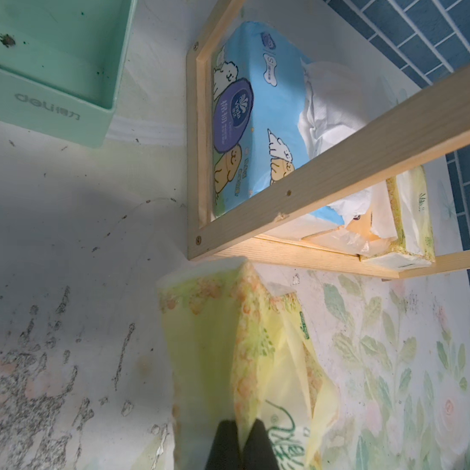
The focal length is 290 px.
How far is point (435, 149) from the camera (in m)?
0.096
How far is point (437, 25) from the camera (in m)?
0.521
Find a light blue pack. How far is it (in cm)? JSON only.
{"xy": [259, 87], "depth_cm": 20.3}
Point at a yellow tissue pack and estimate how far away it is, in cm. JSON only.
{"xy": [247, 371], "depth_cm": 8.9}
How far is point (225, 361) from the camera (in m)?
0.092
